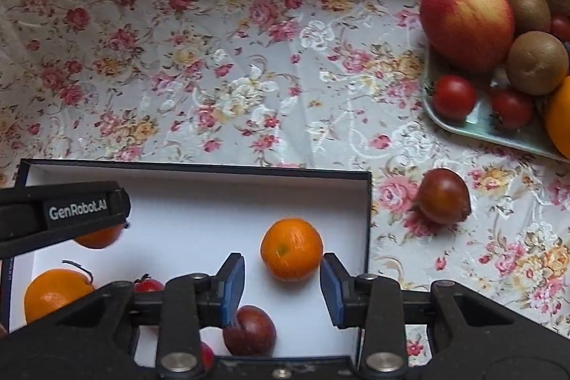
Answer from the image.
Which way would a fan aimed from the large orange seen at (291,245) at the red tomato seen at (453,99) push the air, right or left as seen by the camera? right
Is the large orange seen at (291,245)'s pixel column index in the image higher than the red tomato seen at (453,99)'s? no
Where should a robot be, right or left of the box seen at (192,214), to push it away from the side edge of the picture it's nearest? left
